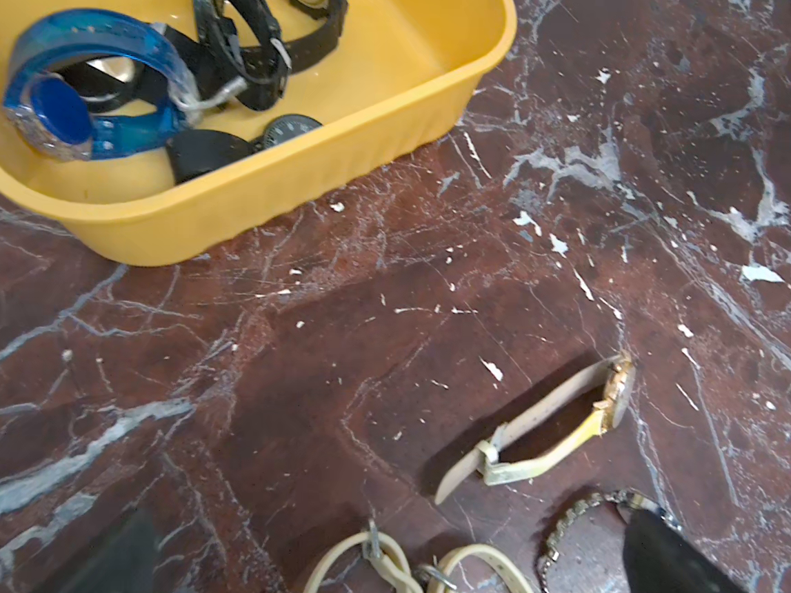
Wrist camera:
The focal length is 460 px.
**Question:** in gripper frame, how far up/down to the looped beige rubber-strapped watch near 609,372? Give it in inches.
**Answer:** down by 2.0 in

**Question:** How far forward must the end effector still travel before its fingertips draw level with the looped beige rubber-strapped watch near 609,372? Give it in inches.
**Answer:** 4.5 in

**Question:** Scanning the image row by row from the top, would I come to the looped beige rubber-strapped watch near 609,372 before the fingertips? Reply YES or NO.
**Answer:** YES

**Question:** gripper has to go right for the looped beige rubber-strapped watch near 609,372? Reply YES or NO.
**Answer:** YES

